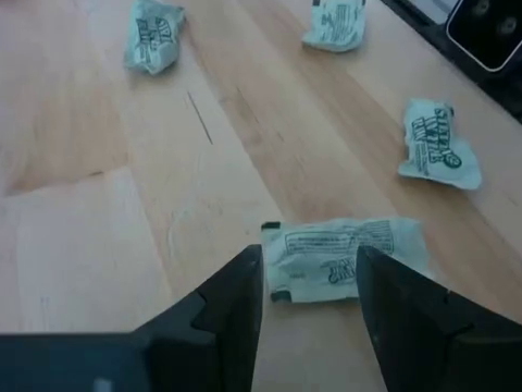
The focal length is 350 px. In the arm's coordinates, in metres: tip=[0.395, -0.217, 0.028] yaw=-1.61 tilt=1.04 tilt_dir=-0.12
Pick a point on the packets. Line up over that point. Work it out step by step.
Packets: pixel (339, 256)
Where the gripper would land: (307, 272)
Offset right in the picture ≈ 0.012 m
Offset up in the picture ≈ 0.006 m
Picture right, in the arm's axes = (cos(yaw), sin(yaw)) = (cos(-1.61), sin(-1.61)) = (-0.039, -0.999)
Picture up, in the arm's axes = (-sin(yaw), cos(yaw)) = (0.999, -0.039)
Move = offset right · picture right + offset up · picture up = 0.012 · (-0.039, -0.999) + 0.006 · (0.999, -0.039) = (0.006, -0.012) m
Goal = tip + move = (0.395, -0.217) + (0.006, -0.012) = (0.401, -0.229) m
Length of the move = √(0.006² + (-0.012)²) = 0.013 m
Already lined up (within 0.02 m)? 0.013 < 0.02, so yes
